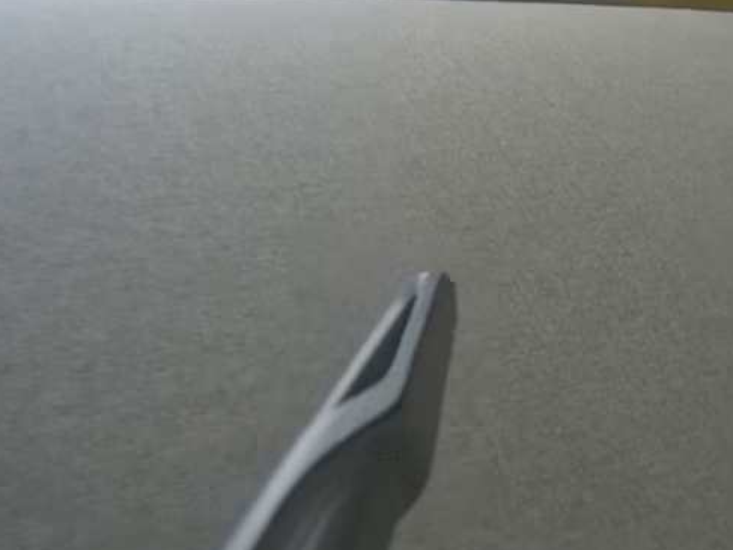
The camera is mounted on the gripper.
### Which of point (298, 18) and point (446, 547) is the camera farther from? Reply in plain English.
I'd go with point (298, 18).

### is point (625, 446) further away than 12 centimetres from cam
Yep

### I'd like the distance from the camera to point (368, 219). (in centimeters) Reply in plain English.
It's 24.1 centimetres away.

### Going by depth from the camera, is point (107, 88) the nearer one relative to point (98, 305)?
Nope

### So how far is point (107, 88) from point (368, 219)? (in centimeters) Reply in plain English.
11.2 centimetres or so.

